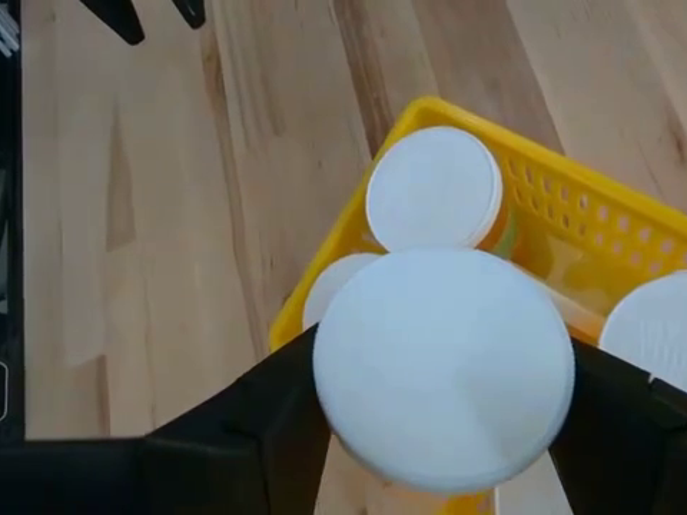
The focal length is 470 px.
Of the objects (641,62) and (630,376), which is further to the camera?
(641,62)

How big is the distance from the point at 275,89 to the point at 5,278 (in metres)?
0.285

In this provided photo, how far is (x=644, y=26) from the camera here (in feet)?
0.597

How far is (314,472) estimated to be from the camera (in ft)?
0.280

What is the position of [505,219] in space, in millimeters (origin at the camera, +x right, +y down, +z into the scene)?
(52, -12, 144)

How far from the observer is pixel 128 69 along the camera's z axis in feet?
1.232

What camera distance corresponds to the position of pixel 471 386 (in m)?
0.076

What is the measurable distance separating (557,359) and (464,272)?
0.022 meters

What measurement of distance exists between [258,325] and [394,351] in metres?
0.193

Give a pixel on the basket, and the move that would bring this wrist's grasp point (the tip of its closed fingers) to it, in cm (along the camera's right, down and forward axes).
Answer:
(571,206), offset (5.2, -3.5, 3.8)

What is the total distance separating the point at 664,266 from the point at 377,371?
0.109 m

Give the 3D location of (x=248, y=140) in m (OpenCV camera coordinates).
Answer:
(-0.057, -0.072, 0.294)

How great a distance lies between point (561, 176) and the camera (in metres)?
0.135

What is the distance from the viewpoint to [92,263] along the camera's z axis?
353 millimetres

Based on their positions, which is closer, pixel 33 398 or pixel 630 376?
pixel 630 376

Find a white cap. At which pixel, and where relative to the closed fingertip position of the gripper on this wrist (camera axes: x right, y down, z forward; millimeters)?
(442, 364), offset (-5, -1, -29)

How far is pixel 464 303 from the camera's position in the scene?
0.082 metres

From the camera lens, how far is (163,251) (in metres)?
0.316

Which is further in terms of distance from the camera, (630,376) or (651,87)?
(651,87)
